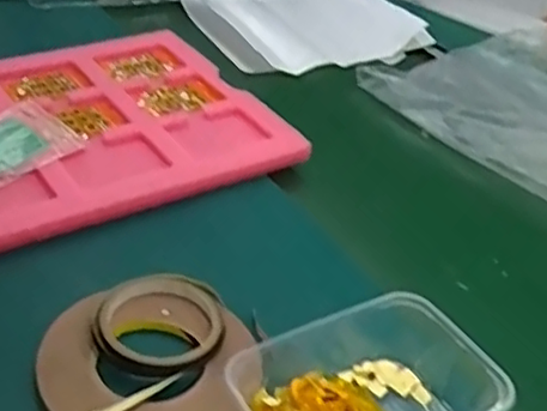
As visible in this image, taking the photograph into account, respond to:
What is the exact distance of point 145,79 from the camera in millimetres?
849

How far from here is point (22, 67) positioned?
0.850m

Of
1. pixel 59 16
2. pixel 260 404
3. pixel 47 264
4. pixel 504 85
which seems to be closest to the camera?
pixel 260 404

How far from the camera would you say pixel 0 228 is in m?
0.607

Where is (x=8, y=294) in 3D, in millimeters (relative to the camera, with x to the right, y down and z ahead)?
(-207, 69, 580)

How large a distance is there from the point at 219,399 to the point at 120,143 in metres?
0.316

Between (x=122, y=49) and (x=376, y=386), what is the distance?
1.753ft

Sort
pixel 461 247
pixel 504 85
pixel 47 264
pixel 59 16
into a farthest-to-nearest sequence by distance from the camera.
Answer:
pixel 59 16 → pixel 504 85 → pixel 461 247 → pixel 47 264

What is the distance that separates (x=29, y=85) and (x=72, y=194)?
0.218 m

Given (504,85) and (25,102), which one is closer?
(25,102)

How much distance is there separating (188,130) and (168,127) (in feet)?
0.068

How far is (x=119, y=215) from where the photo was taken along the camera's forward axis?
666 mm

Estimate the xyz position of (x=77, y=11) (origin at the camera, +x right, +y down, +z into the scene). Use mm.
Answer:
(-277, -273, 1055)

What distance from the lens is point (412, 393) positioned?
21.30 inches

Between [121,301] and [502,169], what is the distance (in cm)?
45.6

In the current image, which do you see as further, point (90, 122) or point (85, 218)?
point (90, 122)

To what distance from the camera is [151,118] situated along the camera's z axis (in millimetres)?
782

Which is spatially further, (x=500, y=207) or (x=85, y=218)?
(x=500, y=207)

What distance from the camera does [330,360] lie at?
54.2cm

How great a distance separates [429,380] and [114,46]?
0.556 metres

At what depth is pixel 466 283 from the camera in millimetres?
657

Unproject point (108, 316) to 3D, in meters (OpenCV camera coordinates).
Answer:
(-0.121, 0.082, 0.547)

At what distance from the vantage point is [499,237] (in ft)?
2.363
